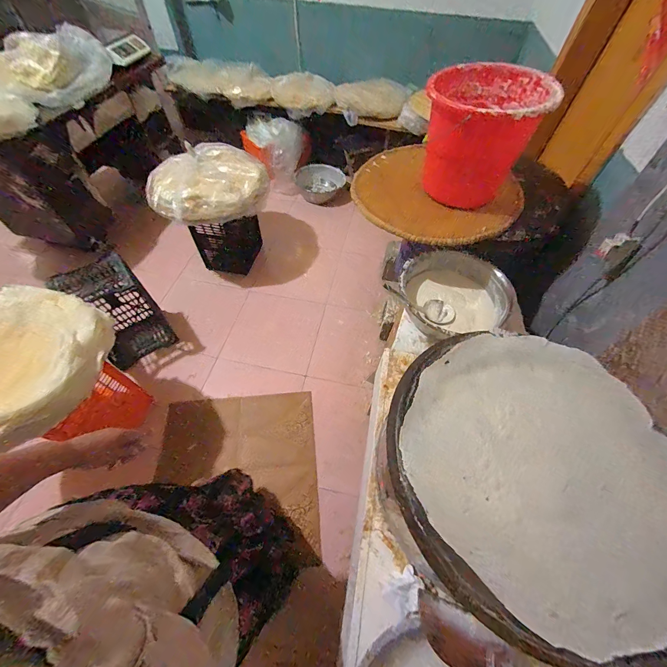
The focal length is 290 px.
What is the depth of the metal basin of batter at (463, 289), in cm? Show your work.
Opposite edges: (400, 290), (514, 290)
Real size ≈ 41.6 cm
Size in the image = 514 - 400 = 114 px
Distance = focal length × real size / size in the image = 290 × 41.6 / 114 = 105.8 cm
